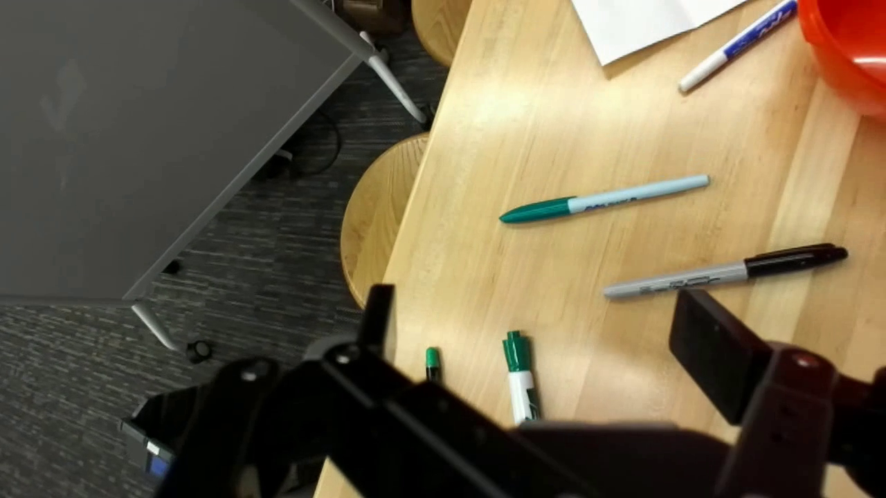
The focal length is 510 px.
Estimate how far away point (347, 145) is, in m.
1.757
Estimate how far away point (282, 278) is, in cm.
180.0
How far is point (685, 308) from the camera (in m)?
0.152
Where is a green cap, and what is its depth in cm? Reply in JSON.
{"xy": [517, 353], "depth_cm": 35.7}
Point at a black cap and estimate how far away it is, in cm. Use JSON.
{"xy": [791, 261], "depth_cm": 29.8}
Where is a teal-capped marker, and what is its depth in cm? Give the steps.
Pixel: (602, 199)
Edge pixels: (500, 217), (709, 183)
Size in the image = √((709 − 500)² + (217 − 183)²) = 212 px
True size ≈ 14.2 cm
Distance = focal length × true size ÷ size in the image = 510 × 14.2 ÷ 212 = 34.2 cm
